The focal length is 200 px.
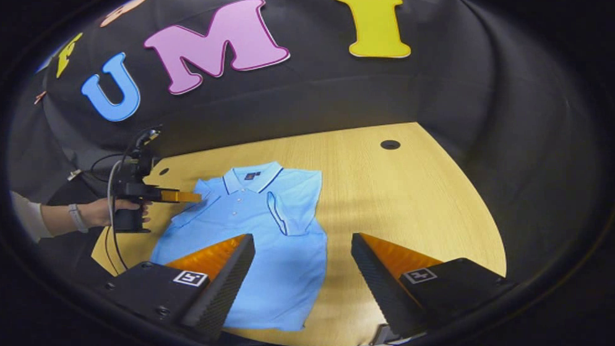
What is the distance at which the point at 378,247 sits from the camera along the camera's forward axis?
126 mm

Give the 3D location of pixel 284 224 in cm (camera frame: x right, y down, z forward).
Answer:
(-4.8, 12.5, 40.3)

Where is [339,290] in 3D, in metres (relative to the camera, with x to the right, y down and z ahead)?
(0.055, 0.225, 0.277)

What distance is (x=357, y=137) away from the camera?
63.8 cm

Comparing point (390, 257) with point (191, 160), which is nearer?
point (390, 257)

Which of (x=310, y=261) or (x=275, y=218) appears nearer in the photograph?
(x=310, y=261)

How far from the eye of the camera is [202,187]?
1.807ft

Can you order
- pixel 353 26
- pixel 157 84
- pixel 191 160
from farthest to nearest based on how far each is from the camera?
pixel 191 160, pixel 157 84, pixel 353 26

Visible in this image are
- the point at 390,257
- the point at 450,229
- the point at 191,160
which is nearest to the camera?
the point at 390,257

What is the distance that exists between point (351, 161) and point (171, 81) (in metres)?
0.62

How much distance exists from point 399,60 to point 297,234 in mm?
598

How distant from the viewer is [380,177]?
469mm

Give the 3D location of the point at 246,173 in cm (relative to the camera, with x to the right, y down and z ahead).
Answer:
(-18.5, 0.2, 58.2)

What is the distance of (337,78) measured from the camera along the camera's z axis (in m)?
0.52

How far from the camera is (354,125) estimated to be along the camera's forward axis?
675mm

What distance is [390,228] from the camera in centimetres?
35.4

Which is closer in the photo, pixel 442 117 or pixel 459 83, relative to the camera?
pixel 459 83

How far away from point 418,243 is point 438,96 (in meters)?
0.57

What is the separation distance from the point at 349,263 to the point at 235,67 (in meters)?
0.61

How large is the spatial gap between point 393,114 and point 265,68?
1.521ft

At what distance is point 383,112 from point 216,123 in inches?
23.42

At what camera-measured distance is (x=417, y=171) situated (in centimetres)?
45.1

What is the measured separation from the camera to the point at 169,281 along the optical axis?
0.06 meters
